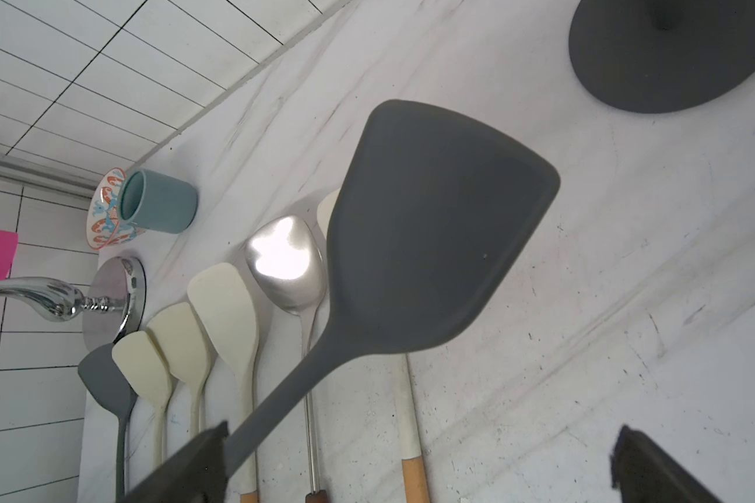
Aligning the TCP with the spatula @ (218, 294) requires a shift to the left.
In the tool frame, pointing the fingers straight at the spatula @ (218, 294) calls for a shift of 9.1 inches left and 6.8 inches down.
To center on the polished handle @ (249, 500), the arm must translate left.
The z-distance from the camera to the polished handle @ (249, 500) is 15.5 inches.
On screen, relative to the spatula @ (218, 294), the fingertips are lower.
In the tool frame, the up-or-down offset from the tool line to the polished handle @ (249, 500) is 12.5 inches down.
